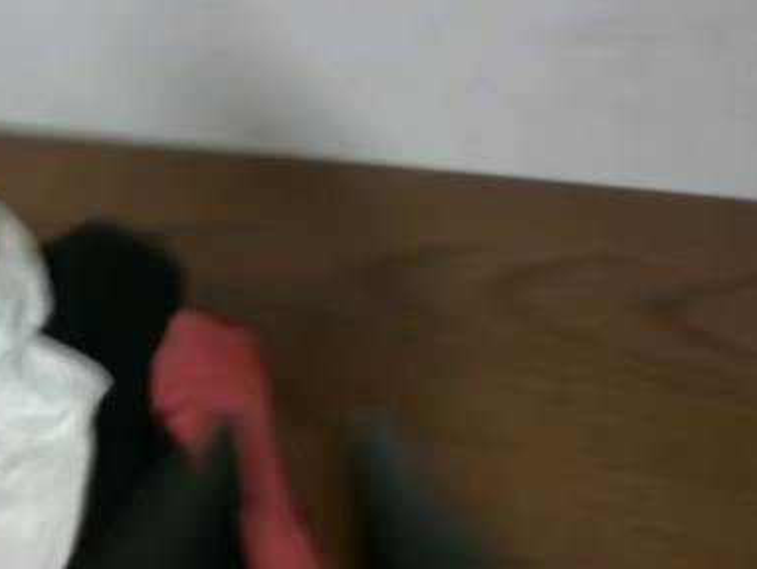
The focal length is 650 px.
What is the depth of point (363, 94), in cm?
45.5
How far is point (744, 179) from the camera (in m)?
0.49
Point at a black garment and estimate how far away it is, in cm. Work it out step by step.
Position in the image: (117, 280)
Opposite edges: (112, 224), (119, 513)
Span in pixels = √((119 − 112)² + (513 − 224)²) = 289 px
Actual span ≈ 18.2 cm
Distance = focal length × actual span / span in pixels = 650 × 18.2 / 289 = 40.9 cm
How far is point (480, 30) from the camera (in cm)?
40.0
